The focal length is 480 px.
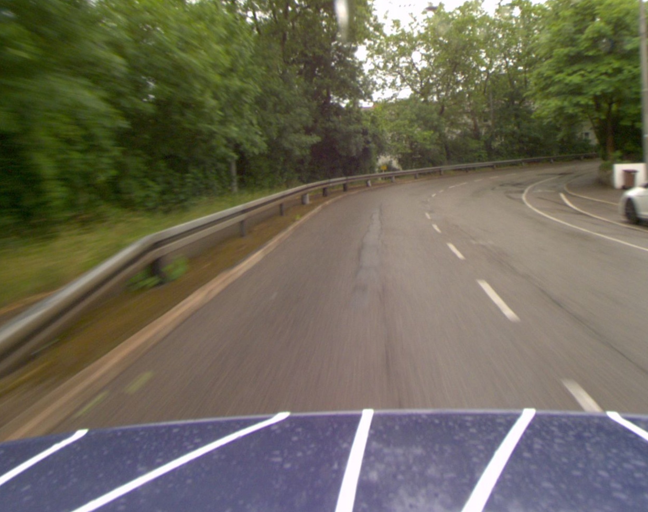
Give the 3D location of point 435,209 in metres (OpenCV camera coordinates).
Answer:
(4.24, -1.72, 17.48)

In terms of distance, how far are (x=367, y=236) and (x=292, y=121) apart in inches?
442

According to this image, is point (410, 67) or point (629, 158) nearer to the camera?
point (629, 158)

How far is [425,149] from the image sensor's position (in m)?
38.7

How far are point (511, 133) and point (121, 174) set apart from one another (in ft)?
151

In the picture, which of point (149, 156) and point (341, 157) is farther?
point (341, 157)

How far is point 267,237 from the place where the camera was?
10.6 meters

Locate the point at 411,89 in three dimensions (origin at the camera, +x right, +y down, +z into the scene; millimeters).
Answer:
(8416, -15506, 42571)

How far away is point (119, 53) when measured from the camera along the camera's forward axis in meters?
9.16

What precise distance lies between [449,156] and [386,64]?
10.8 meters

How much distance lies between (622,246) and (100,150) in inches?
417

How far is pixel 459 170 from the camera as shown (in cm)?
4365

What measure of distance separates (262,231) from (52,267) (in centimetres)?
537

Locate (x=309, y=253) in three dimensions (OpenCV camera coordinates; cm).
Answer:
(-22, -8, 948)

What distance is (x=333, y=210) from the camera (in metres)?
17.5

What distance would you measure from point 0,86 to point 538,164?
157 feet

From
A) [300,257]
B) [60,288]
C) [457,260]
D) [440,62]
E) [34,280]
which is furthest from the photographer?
[440,62]

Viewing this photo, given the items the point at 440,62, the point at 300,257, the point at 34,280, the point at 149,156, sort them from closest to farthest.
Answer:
the point at 34,280 → the point at 300,257 → the point at 149,156 → the point at 440,62

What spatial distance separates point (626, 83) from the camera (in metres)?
19.8

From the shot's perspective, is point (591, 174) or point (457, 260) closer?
point (457, 260)

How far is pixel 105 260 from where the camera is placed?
698 cm

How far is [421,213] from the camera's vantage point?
53.5 feet

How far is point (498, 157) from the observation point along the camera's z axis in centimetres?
4636
